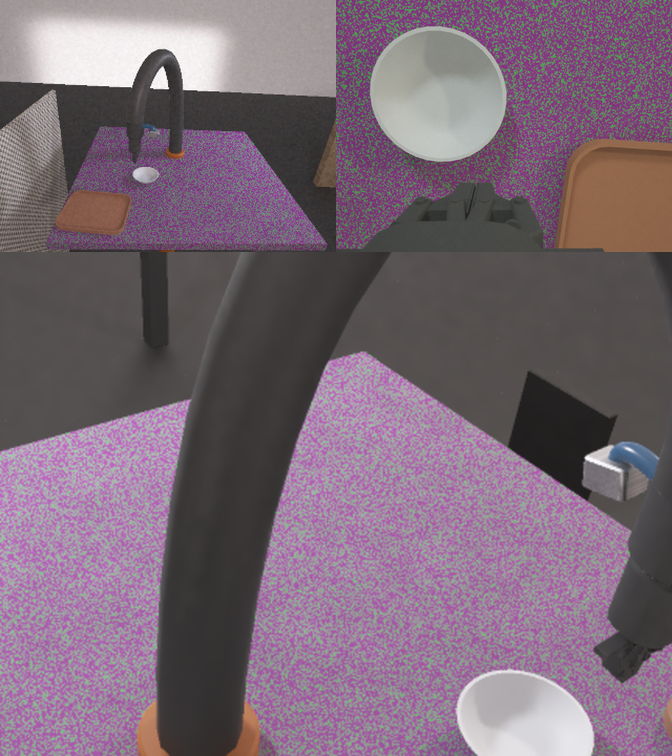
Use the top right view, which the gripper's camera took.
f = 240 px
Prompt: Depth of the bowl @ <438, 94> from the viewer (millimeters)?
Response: 211mm

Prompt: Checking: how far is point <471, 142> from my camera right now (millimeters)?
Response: 207mm

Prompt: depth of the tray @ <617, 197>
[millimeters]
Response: 240mm

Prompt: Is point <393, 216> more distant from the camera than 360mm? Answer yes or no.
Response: no

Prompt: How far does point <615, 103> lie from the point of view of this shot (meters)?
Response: 0.222m

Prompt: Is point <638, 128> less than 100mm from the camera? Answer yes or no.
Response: no

